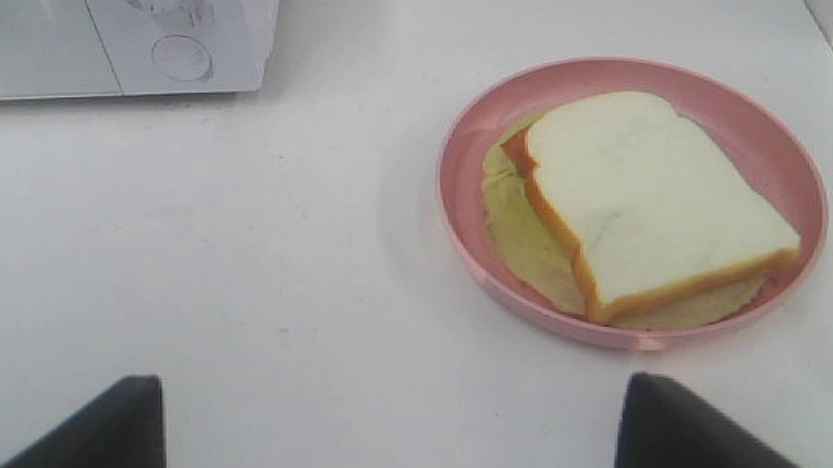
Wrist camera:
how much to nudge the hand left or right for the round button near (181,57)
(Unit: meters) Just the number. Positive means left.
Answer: 0.125
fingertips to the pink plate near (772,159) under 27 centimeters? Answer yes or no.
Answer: no
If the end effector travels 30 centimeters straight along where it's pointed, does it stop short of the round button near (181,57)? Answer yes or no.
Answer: yes
